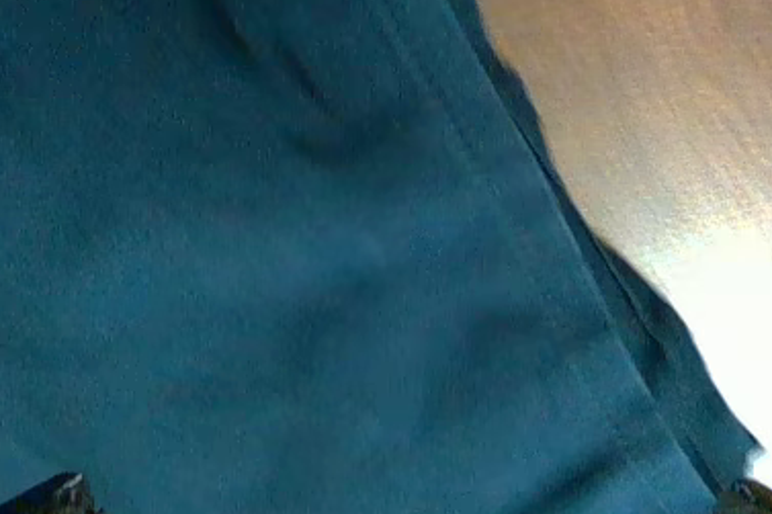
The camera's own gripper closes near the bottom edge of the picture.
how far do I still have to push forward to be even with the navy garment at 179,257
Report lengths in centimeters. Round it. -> 8 cm or so.
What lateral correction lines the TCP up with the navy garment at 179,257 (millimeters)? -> Should be 58 mm left.
